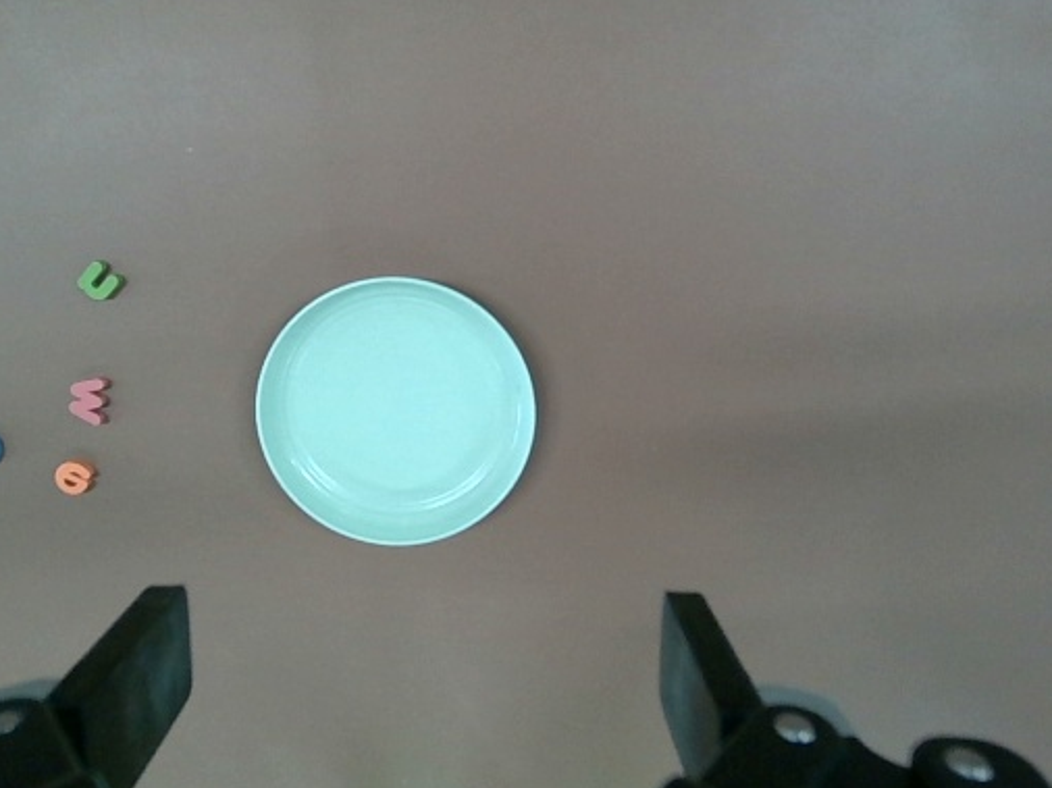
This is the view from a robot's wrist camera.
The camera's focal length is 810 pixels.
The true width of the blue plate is 20 centimeters.
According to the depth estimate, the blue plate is 59 centimeters from the camera.
